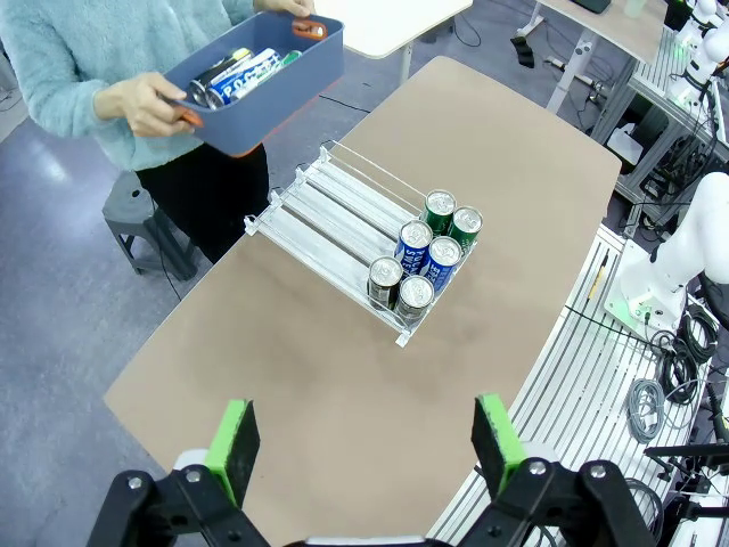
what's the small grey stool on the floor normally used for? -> it's normally used for sitting on.
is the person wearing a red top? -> no, it's light blue
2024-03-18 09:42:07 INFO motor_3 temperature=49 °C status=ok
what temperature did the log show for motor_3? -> 49 °C
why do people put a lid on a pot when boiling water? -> it keeps the heat in so the water boils faster.
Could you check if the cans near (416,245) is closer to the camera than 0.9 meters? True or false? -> true
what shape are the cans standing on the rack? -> they're cylinders with round, flat tops.
